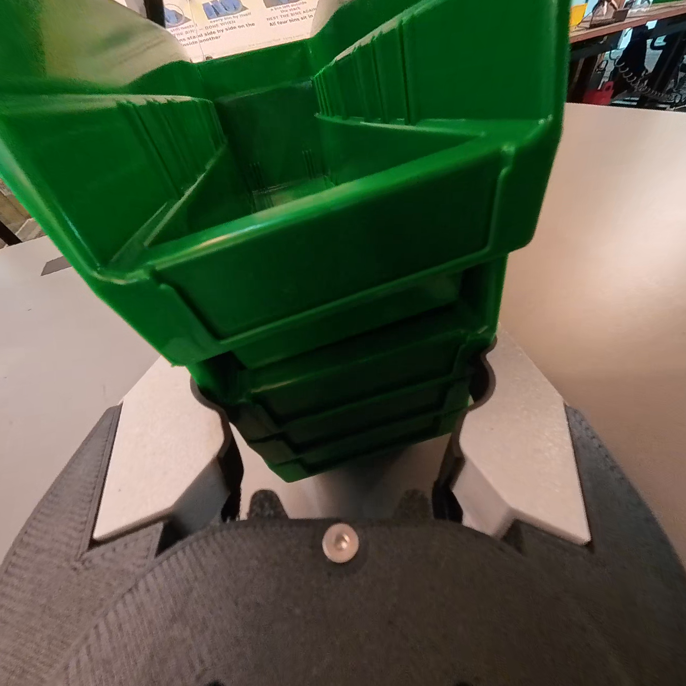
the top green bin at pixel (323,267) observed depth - 2.7 inches
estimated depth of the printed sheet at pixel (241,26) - 12.5 inches
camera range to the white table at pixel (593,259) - 10.9 inches
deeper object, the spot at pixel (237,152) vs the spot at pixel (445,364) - the spot at pixel (237,152)
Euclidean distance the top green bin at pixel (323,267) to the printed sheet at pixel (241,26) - 16.9 inches
